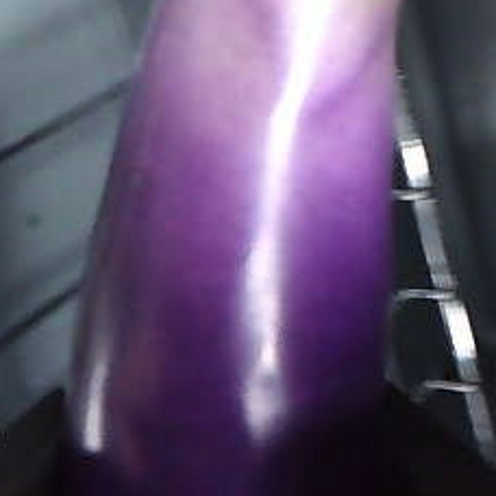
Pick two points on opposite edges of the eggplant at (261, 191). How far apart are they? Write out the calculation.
Actual span ≈ 2.9 cm
Edges: (105, 188), (390, 194)
Span in the image = √((390 - 105)² + (194 - 188)²) = 285 px
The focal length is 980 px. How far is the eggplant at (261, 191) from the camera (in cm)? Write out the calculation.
Distance = focal length · actual span / span in the image = 980 · 2.9 / 285 = 10.0 cm
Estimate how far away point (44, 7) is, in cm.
22.9
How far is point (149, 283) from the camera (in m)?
0.093
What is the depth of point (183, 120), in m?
0.093
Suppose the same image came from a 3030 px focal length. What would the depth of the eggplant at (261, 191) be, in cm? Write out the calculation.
Distance = focal length · actual span / span in the image = 3030 · 2.9 / 285 = 30.8 cm
